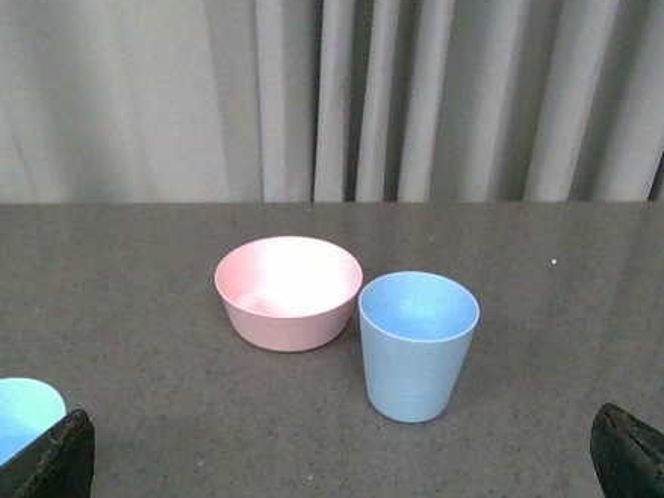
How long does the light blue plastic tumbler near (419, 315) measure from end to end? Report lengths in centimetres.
approx. 10.3 cm
